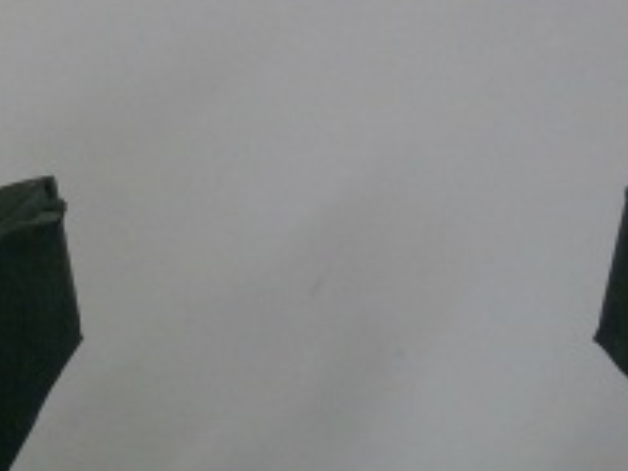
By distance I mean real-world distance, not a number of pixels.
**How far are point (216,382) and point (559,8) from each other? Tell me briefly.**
0.177 metres or so.

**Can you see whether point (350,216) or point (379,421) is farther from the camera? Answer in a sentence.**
Point (350,216), it's more distant.

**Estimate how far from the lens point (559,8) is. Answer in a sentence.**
I'd say 0.249 metres.

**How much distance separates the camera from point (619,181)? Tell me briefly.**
Maybe 0.219 metres.

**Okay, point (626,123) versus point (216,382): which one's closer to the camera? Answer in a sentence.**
Pretty sure it's point (216,382).

